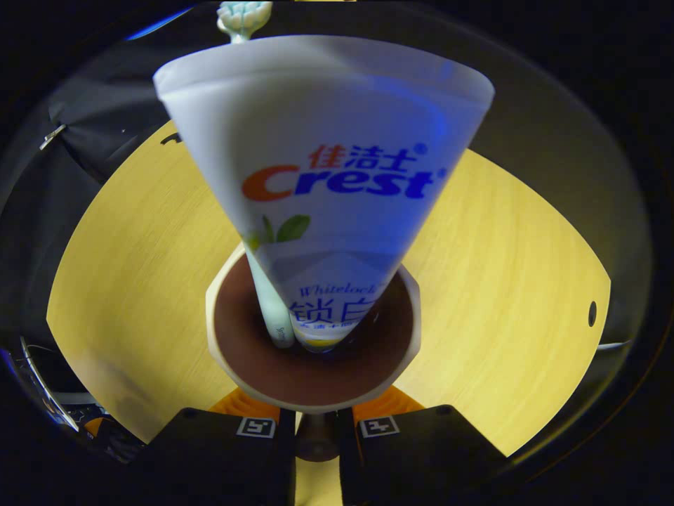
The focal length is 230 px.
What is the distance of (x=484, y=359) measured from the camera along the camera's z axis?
193 millimetres

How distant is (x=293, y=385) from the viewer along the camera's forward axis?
0.086 meters

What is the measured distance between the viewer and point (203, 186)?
9.99 inches

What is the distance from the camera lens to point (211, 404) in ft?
0.563

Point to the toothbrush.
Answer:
(269, 301)

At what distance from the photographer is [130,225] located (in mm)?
236

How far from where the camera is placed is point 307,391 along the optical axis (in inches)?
3.27

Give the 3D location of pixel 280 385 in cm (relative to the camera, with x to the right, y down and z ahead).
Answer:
(-2.4, 6.8, 8.4)

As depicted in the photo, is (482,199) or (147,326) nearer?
(147,326)

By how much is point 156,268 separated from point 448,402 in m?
0.401

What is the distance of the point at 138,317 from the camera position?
0.648ft

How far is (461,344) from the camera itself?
0.657ft

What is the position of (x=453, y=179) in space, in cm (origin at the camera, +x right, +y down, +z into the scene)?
(15.9, -11.2, 26.1)

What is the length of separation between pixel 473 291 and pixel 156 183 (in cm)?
47.3

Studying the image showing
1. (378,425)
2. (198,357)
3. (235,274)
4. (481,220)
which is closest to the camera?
(378,425)

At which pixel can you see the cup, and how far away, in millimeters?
(312, 384), 89 millimeters

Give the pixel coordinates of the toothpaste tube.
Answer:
[326, 175]

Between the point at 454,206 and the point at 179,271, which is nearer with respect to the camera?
the point at 179,271

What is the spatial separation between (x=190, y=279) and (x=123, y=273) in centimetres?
14.0
